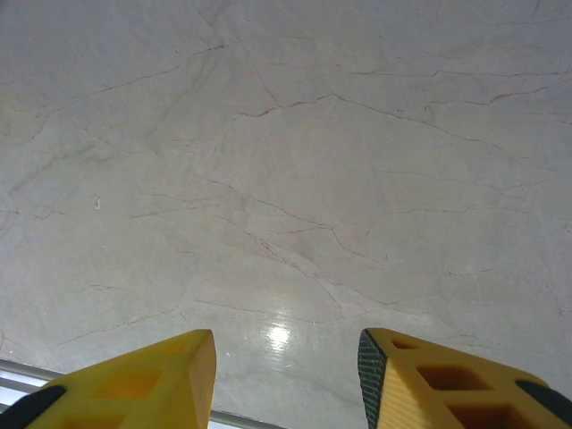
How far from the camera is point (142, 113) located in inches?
10.26

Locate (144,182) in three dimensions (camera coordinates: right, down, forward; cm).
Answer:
(-10.6, -2.5, 27.0)

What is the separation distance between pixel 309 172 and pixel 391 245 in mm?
71

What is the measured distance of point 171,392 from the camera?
2.41 inches

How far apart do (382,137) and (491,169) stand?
6.6 centimetres

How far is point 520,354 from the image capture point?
0.710ft

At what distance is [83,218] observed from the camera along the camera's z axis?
29.1cm

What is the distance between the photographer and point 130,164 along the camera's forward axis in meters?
0.271

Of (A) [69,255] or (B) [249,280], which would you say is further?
(A) [69,255]

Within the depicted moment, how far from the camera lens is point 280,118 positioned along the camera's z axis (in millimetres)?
233

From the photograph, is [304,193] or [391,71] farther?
[304,193]

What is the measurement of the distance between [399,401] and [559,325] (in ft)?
0.675

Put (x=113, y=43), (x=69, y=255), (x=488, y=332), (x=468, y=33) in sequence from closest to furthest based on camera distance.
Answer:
(x=468, y=33), (x=488, y=332), (x=113, y=43), (x=69, y=255)

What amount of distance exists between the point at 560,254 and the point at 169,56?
281mm

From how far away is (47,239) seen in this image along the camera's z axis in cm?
30.6

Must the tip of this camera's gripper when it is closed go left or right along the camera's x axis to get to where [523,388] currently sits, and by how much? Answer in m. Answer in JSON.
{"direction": "right", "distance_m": 0.041}

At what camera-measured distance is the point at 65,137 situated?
28.3 centimetres

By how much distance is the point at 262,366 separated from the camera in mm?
268

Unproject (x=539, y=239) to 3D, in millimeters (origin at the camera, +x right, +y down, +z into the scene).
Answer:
(151, 14, 203)

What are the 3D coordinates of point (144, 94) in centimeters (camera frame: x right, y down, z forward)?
(-10.1, -9.0, 25.8)

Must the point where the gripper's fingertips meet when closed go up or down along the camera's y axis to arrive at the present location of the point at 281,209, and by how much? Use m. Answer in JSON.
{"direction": "up", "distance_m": 0.039}

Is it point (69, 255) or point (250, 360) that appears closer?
point (250, 360)

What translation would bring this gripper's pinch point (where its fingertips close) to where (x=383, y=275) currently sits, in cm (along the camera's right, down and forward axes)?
(6.6, 0.5, 13.9)

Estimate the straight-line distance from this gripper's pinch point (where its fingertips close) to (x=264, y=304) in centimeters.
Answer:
16.9

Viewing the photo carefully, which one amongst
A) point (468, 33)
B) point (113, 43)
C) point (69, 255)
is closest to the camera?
point (468, 33)

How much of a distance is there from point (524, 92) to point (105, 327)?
35.1 cm

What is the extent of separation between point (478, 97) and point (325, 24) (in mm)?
101
